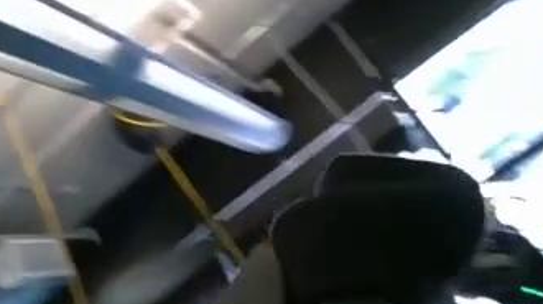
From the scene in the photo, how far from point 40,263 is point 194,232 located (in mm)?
1069

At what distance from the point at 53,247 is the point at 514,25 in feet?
10.997

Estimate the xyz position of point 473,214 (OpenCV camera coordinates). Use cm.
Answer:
(3.5, 1.1, 9.7)

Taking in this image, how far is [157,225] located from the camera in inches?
151.12

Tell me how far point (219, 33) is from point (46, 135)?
3.812ft

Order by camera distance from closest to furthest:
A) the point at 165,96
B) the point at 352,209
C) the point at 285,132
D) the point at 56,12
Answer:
the point at 352,209
the point at 56,12
the point at 165,96
the point at 285,132

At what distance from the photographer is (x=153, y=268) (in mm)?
3811

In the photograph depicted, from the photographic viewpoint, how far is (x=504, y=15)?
11.536 feet

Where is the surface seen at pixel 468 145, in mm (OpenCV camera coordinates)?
(1232, -35, 3490)

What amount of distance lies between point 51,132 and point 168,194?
1121 mm

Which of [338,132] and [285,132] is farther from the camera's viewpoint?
[338,132]

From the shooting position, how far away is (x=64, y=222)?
3.832 m

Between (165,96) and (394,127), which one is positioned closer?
(165,96)

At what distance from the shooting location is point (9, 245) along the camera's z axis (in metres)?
3.277

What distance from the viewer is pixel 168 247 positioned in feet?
12.440

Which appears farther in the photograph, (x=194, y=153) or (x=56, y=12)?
(x=194, y=153)

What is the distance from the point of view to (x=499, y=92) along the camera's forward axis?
347.8cm

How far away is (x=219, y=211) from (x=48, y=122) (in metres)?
1.359

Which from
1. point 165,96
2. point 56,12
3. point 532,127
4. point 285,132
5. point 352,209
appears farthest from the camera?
point 532,127

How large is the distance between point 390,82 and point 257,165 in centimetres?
104.3

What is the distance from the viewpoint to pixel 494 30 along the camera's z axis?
3525mm

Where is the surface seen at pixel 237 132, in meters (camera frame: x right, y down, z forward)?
(-0.144, -0.078, 2.196)

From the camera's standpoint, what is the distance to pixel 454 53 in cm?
357.7
